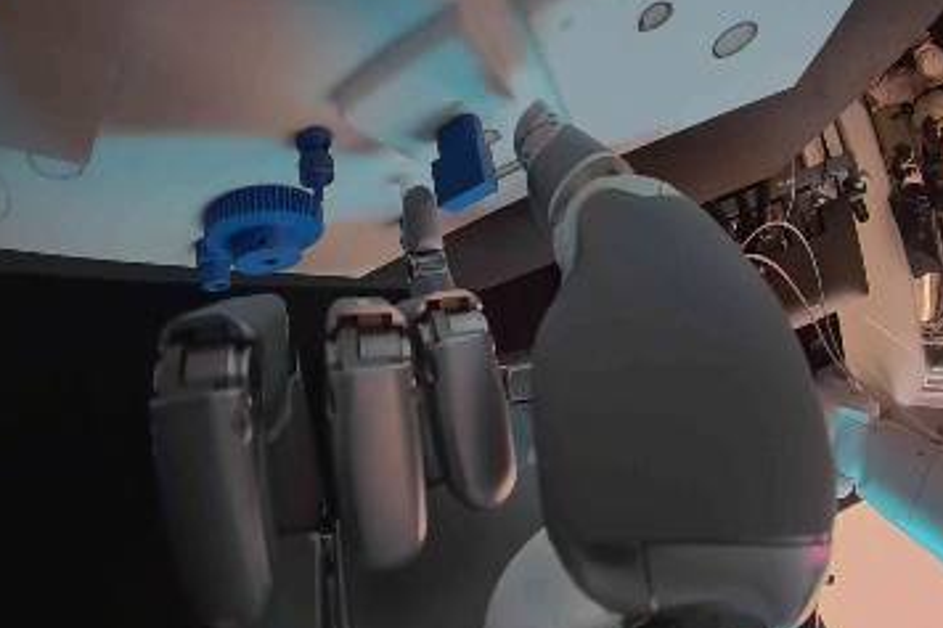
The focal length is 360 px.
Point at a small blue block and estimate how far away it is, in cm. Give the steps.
Position in the image: (464, 160)
Edge pixels: (435, 161), (494, 161)
Apparent size = 494 - 435 = 59 px
Physical size ≈ 2.2 cm
Depth = focal length × physical size / apparent size = 360 × 2.2 / 59 = 13.4 cm
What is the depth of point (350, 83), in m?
0.103
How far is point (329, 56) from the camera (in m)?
0.091
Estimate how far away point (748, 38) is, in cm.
12.3
